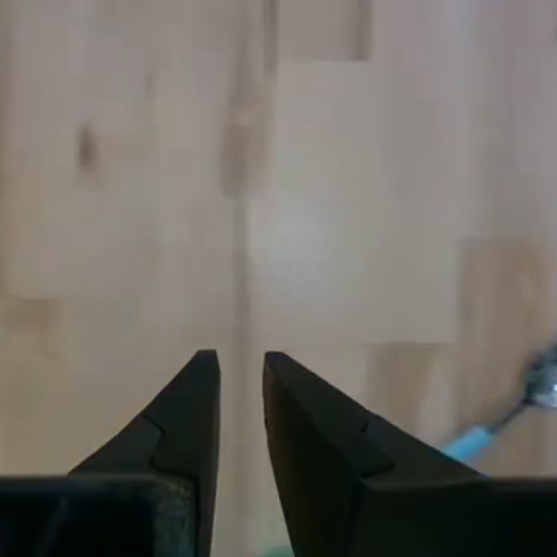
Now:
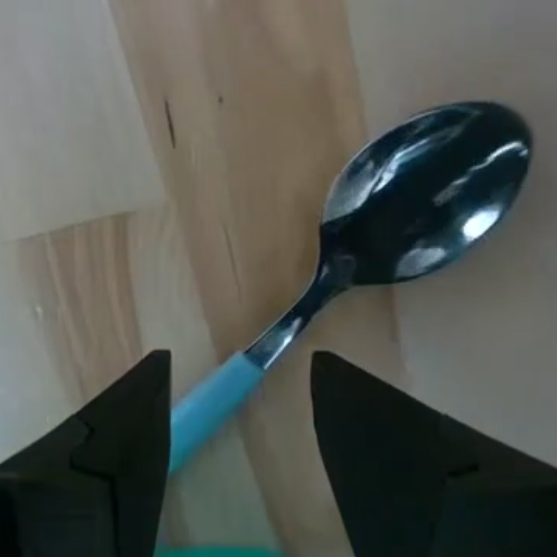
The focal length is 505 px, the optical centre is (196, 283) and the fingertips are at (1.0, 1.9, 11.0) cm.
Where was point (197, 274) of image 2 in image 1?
[458, 387]
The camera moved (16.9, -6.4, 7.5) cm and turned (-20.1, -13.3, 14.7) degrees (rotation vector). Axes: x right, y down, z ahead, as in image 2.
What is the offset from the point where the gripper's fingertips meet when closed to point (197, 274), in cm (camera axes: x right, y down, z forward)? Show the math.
Match in image 1: (458, 387)
Lens distortion: small
With the camera's turn undone = (458, 387) rotated by (20.1, 13.3, -14.7) degrees = (633, 111)
Disparity in x = 633 - 197 = 436 px
Pixels from centre = 633 - 196 = 437 px
Depth = (focal length * move right - pixels from centre * move ahead) / disparity = (505 * 16.9 - 437 * 7.5) / 436 = (8534.5 - 3277.5) / 436 = 5257 / 436 = 12.1 cm
Right of the camera = (x - centre x) * depth / focal length = (197 - 196) * 12.1 / 505 = 0.0 cm
Down from the camera = (y - centre y) * depth / focal length = (274 - 283) * 12.1 / 505 = -0.2 cm
Offset = (right, down, depth) - fingertips = (0.0, -0.2, 12.1) - (1.0, 1.9, 11.0) = (-1.0, -2.1, 1.1) cm
Between the fingers? no
